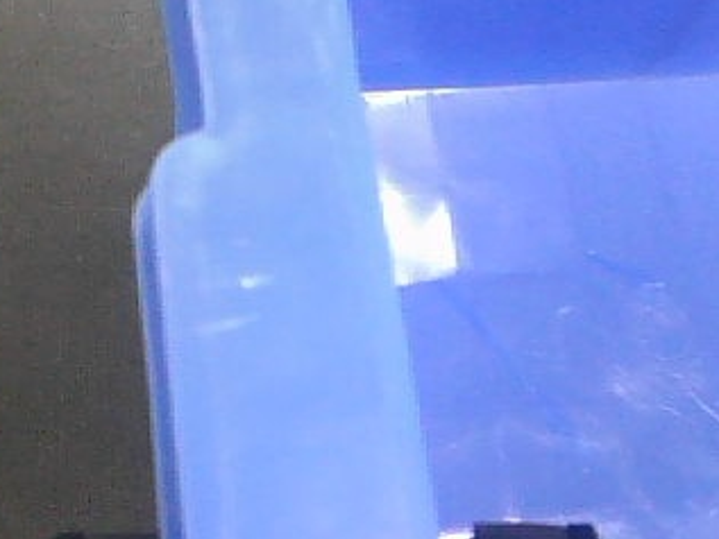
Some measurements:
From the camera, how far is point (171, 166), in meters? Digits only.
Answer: 0.103
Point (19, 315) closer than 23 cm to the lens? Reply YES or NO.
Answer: NO
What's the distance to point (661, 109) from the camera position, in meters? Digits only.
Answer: 0.331
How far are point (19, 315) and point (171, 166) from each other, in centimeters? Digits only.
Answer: 42.9
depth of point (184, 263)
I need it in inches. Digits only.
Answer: 3.9
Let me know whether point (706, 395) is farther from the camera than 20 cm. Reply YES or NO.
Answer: YES
